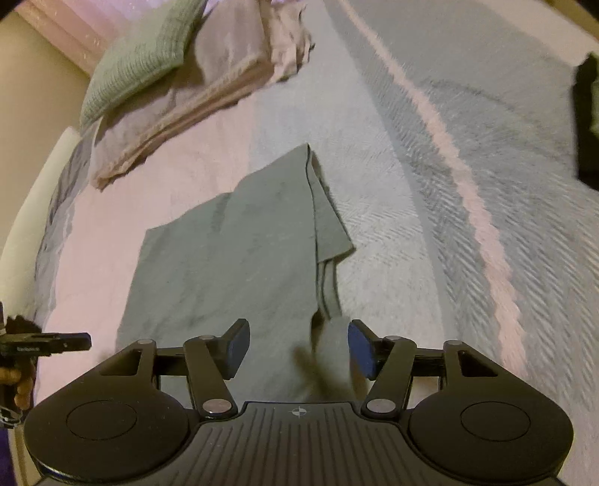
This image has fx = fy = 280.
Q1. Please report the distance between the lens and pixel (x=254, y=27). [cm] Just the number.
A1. 41.5

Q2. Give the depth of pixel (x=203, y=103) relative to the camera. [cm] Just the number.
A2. 50.8

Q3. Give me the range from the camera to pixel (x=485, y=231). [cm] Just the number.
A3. 15.9

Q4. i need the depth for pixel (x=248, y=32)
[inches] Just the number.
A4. 16.4

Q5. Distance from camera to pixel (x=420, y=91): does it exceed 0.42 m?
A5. No

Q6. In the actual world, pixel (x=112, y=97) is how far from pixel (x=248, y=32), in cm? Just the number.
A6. 37.1

